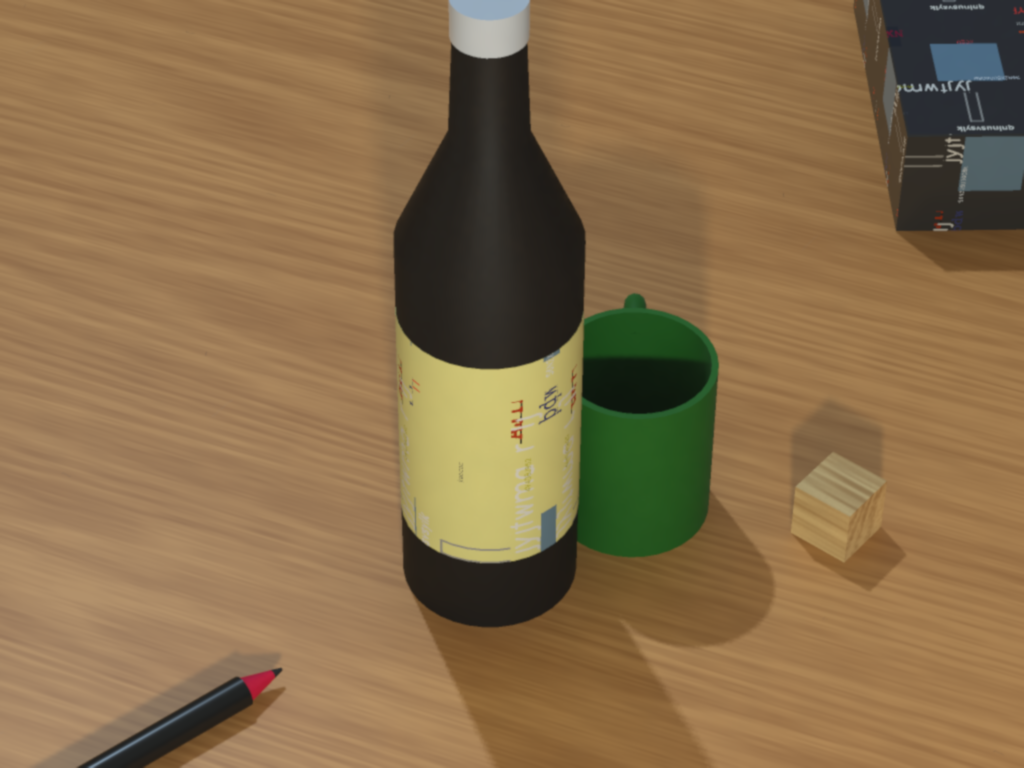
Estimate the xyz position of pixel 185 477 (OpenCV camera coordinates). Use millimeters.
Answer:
(-147, 42, 1300)

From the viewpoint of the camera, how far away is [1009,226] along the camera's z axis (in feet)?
4.687

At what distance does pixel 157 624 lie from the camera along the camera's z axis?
4.051ft

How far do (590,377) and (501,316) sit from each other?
0.553 ft

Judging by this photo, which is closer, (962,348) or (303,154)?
(962,348)

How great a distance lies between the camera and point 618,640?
1229 mm

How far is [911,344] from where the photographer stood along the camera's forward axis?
53.87 inches

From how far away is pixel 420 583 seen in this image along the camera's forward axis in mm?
1236

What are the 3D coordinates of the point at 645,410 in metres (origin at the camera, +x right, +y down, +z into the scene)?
(0.060, 0.012, 1.297)

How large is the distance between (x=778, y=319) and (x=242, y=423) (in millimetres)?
262

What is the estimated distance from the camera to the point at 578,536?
1.269 metres

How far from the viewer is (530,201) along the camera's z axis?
110.0cm

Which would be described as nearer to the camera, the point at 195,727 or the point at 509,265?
the point at 509,265

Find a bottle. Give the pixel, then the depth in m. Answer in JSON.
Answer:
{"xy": [489, 345], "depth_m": 1.124}

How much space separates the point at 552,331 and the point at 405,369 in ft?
0.220

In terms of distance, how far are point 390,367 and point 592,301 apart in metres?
0.107

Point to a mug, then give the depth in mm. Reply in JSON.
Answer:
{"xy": [644, 454], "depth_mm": 1222}

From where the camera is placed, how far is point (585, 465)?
1.237 m
